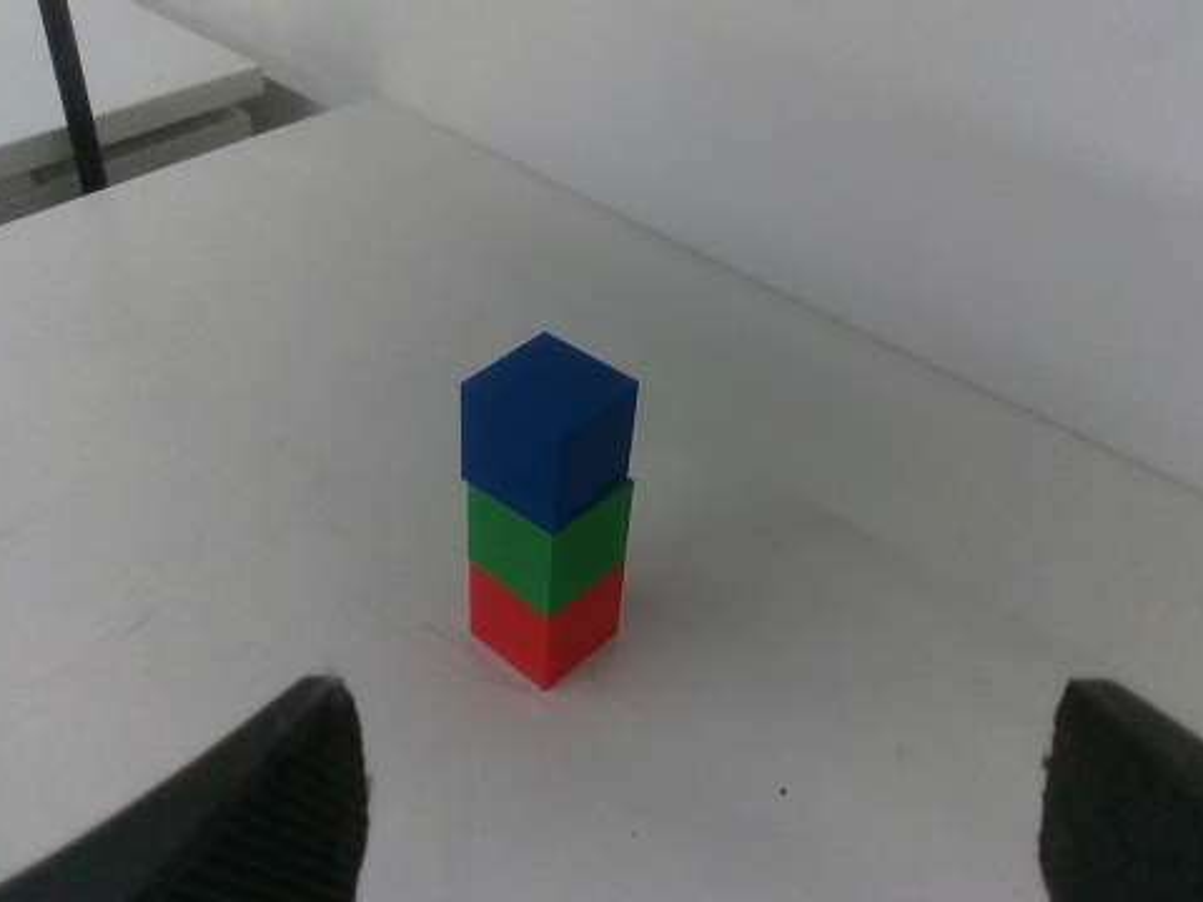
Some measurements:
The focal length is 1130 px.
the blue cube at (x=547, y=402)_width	3.0 inches
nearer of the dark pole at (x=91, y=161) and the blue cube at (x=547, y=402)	the blue cube
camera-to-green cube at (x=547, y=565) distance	18.5 inches
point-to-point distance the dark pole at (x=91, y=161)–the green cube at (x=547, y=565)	24.3 inches
